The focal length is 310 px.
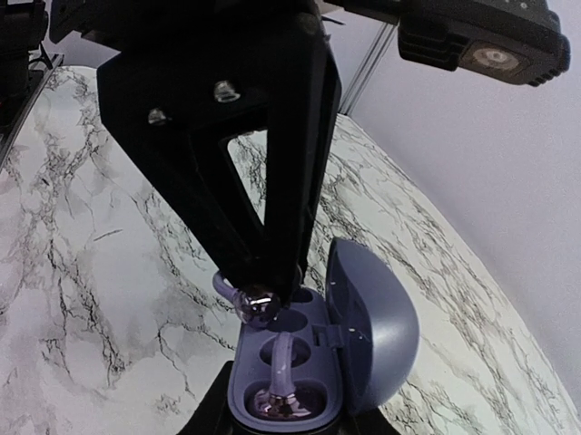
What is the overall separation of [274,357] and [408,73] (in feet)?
2.592

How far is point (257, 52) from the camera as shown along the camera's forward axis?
0.065 meters

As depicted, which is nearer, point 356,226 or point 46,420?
point 46,420

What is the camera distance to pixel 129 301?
0.207 metres

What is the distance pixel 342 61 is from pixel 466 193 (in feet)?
1.541

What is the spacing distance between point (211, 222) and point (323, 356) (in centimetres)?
4.8

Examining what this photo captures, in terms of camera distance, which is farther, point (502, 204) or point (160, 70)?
point (502, 204)

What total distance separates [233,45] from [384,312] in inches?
2.68

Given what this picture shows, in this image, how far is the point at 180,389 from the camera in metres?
0.176

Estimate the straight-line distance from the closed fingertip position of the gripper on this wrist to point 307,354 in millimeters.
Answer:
25

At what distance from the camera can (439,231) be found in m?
0.513

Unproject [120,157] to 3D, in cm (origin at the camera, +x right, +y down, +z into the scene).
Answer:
(-18.5, -6.6, 32.0)

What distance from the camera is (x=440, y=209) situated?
61.9 centimetres

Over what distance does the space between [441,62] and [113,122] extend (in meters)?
0.102

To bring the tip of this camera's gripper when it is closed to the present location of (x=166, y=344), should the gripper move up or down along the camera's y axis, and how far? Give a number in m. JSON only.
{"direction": "down", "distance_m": 0.039}

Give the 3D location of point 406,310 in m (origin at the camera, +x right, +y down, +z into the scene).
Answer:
(0.027, 0.021, 0.063)

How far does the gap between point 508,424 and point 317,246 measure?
1.061 ft

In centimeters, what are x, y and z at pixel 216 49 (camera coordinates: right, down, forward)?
(-1.6, -3.9, 6.6)

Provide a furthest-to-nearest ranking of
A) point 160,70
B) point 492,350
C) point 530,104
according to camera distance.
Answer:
point 530,104 > point 492,350 > point 160,70

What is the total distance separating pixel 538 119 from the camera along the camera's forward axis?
43.0 centimetres

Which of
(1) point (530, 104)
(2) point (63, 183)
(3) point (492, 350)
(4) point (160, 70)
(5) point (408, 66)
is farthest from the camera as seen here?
(5) point (408, 66)

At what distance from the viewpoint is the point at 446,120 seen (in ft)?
1.988

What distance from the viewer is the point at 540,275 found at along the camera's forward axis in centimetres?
42.7

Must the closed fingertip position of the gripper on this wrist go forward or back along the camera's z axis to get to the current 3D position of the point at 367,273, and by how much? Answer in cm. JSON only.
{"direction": "back", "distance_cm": 1.8}

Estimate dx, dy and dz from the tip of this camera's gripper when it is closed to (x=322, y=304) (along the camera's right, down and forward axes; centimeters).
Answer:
(1.2, -2.3, 0.4)

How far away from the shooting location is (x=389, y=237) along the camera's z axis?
16.67 inches

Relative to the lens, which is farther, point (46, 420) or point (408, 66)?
point (408, 66)
